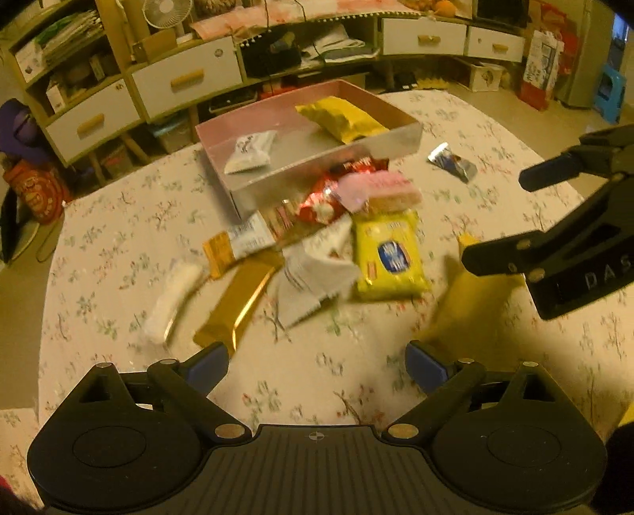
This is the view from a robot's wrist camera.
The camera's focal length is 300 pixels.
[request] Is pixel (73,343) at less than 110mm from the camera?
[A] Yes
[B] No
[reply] B
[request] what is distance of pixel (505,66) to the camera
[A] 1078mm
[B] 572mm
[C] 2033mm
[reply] A
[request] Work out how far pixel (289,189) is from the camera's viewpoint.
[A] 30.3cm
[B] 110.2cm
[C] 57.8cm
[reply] A
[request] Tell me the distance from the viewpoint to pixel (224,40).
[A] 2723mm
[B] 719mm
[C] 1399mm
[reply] B
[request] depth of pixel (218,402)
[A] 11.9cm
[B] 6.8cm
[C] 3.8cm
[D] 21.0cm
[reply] D
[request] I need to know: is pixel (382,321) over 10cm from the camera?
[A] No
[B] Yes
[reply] B
